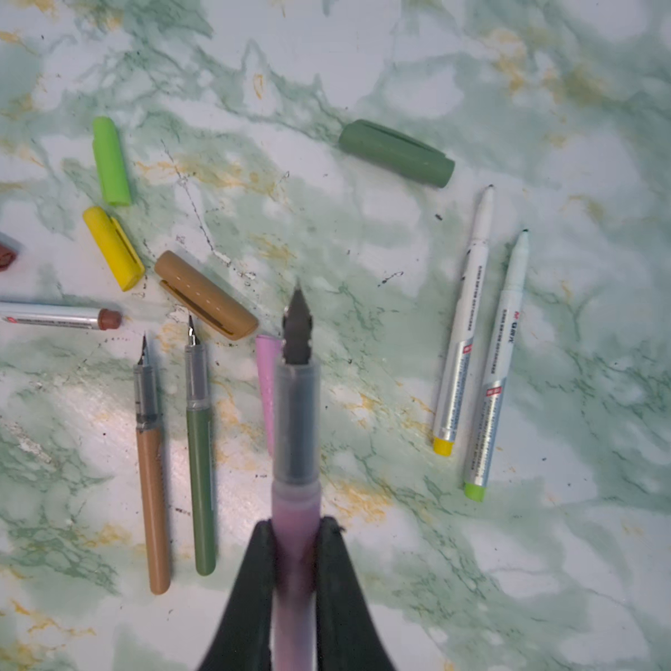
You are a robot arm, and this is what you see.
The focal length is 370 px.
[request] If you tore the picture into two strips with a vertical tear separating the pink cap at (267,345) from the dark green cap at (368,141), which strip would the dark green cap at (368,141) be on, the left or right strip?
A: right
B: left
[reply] A
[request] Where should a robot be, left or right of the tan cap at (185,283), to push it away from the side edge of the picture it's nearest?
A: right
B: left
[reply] B
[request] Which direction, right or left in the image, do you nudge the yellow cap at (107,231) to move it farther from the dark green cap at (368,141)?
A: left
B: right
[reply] A
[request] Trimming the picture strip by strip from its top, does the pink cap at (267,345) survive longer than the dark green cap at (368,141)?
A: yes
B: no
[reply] A
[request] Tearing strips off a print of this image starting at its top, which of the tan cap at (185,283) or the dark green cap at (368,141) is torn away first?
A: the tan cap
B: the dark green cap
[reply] B
